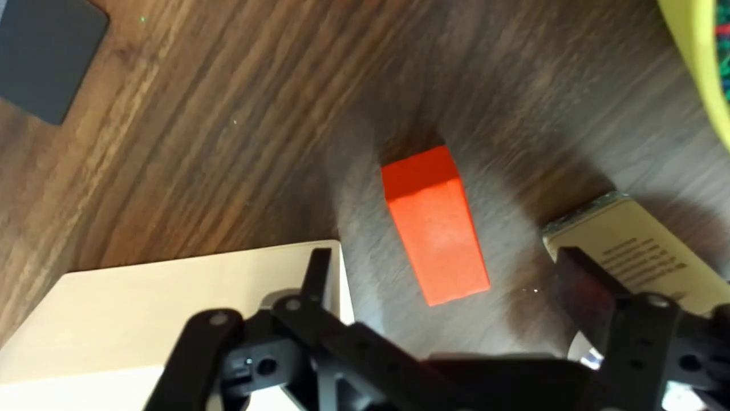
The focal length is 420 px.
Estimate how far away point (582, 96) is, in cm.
16.8
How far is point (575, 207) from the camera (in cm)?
19.8
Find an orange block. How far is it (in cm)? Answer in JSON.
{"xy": [422, 180], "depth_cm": 15.6}
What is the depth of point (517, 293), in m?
0.227
